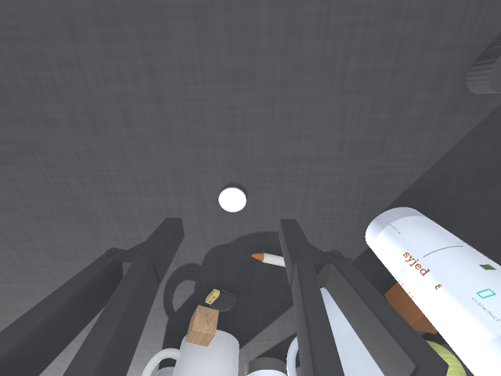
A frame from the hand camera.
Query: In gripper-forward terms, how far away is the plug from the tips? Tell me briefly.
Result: 0.05 meters forward.
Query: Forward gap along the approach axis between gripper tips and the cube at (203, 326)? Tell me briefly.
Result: Around 0.04 meters to go.
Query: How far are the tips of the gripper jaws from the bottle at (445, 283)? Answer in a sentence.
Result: I estimate 0.14 meters.
